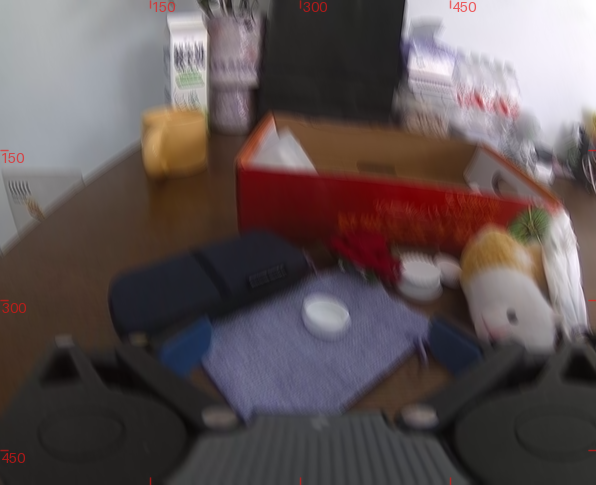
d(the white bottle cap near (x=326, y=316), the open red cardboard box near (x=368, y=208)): 11.0cm
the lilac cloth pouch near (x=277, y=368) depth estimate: 18.5cm
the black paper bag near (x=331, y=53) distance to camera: 55.9cm
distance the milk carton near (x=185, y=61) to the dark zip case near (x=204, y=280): 49.2cm
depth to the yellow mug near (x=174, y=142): 41.3cm
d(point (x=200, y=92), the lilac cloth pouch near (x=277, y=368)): 55.0cm
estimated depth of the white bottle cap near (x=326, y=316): 21.6cm
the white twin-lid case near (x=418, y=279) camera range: 24.9cm
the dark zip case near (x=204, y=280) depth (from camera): 21.0cm
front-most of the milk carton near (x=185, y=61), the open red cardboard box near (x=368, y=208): The open red cardboard box
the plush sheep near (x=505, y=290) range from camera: 19.3cm
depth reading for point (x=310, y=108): 61.6cm
